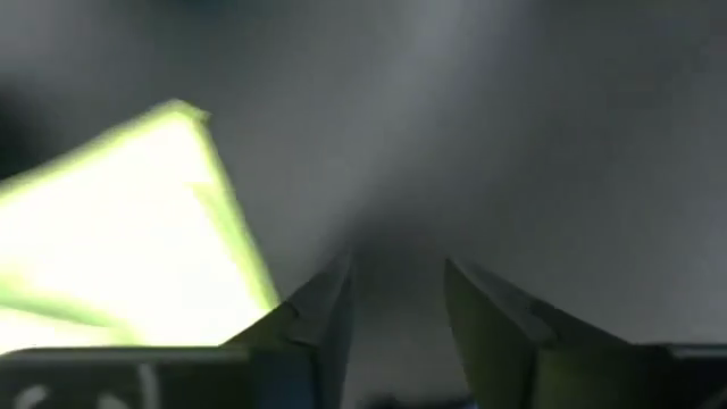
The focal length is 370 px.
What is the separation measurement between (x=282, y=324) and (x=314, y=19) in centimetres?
18.7

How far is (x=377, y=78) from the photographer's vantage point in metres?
0.201

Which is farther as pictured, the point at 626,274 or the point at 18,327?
the point at 626,274

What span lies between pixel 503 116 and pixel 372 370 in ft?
0.504

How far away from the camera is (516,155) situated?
199 millimetres

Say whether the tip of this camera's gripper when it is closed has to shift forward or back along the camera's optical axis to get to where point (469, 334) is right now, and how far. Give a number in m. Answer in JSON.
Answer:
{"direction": "back", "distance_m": 0.023}

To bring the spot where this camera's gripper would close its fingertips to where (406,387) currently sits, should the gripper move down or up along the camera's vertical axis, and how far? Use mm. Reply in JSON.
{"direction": "down", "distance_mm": 75}

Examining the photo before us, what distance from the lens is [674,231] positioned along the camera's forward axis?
0.197m

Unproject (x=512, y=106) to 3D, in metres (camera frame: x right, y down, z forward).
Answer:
(0.080, -0.056, 0.201)

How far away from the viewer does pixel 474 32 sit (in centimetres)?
20.3

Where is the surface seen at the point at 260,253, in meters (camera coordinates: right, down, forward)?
(-0.056, 0.024, 0.194)

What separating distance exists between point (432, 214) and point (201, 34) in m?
0.160

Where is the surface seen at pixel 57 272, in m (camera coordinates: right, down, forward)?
(-0.155, 0.032, 0.182)

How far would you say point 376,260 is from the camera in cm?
19.5

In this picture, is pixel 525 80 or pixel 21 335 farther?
pixel 525 80

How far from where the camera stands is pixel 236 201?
0.196 metres

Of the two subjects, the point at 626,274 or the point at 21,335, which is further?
the point at 626,274

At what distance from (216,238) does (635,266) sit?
222 mm

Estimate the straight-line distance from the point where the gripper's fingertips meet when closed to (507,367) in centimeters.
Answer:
4.5

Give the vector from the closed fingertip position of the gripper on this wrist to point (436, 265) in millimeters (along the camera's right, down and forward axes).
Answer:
(27, 11, 86)

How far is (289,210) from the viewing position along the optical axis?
196 millimetres

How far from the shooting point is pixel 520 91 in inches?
7.93

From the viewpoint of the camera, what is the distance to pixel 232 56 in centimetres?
20.1

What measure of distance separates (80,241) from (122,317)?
0.045 meters

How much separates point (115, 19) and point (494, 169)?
224 mm
